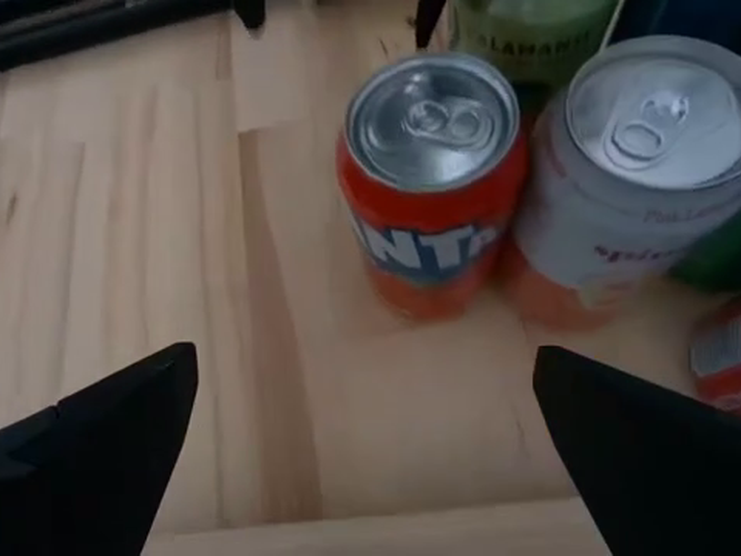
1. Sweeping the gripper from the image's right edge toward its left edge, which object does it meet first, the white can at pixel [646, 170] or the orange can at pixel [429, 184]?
the white can
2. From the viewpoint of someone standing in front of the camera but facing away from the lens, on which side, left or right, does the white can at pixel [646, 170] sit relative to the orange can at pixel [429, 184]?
right
